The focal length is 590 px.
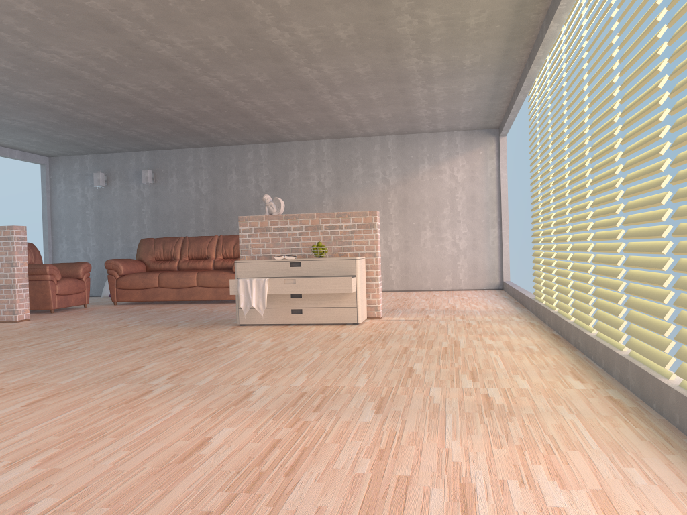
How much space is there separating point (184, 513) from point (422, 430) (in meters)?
0.97

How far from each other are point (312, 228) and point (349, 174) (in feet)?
12.4

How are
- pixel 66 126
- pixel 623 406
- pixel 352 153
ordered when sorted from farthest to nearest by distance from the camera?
pixel 352 153
pixel 66 126
pixel 623 406

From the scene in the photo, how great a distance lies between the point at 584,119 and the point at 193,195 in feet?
24.7

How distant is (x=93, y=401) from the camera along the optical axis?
2.81 m

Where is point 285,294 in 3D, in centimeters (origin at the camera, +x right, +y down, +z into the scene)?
(-53, 34, 548)

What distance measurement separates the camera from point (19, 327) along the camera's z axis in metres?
5.98

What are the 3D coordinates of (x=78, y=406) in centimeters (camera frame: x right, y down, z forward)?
(-121, 68, 272)

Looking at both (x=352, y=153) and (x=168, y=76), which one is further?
(x=352, y=153)

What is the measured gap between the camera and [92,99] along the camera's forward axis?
6729 millimetres

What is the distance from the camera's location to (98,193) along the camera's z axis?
10.3 meters

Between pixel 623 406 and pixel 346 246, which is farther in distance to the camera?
pixel 346 246

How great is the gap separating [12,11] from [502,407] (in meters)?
4.28

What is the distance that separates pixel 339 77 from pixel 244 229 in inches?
72.9

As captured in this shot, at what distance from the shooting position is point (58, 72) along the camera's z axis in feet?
18.7

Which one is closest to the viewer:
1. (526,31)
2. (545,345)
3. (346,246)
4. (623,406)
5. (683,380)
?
(683,380)

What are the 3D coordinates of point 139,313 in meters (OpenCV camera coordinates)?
(-2.43, 0.67, 7.09)

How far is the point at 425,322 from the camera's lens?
17.8ft

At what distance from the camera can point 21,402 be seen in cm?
283

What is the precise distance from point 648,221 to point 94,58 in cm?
481

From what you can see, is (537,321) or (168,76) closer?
(537,321)

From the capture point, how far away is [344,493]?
5.45ft

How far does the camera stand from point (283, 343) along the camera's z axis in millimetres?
4416
